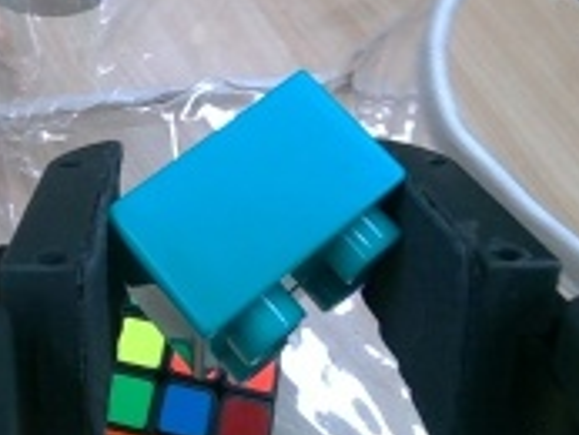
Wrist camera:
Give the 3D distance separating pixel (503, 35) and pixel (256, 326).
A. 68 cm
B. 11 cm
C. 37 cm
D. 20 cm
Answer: C. 37 cm
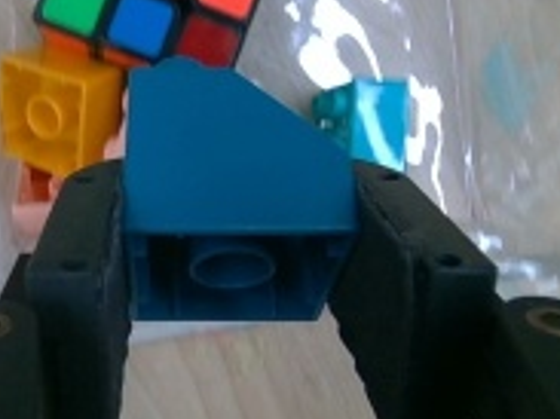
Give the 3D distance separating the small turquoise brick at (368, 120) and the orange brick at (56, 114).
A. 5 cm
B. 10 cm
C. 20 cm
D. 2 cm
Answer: B. 10 cm
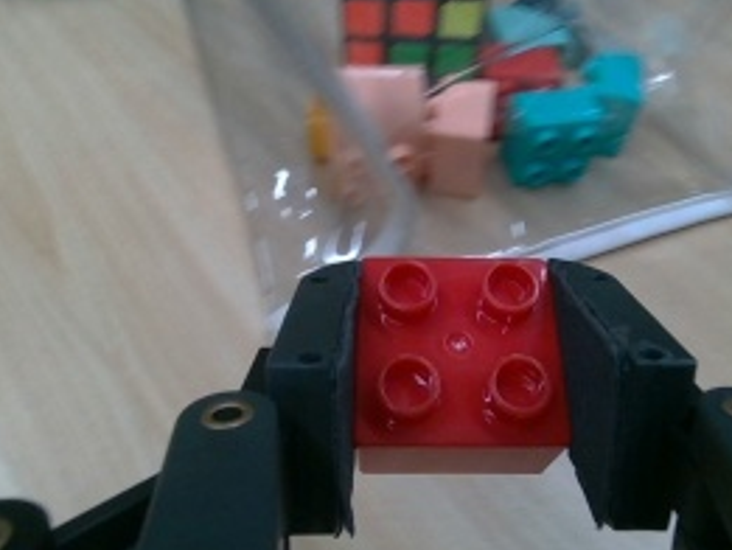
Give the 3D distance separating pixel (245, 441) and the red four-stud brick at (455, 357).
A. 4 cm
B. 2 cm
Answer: A. 4 cm
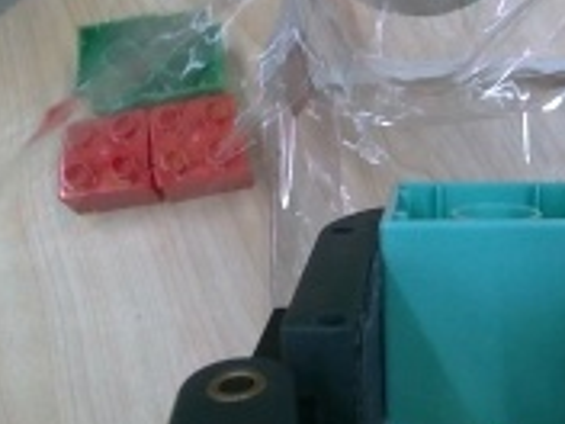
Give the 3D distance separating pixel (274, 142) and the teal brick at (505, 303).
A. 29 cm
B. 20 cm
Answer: B. 20 cm
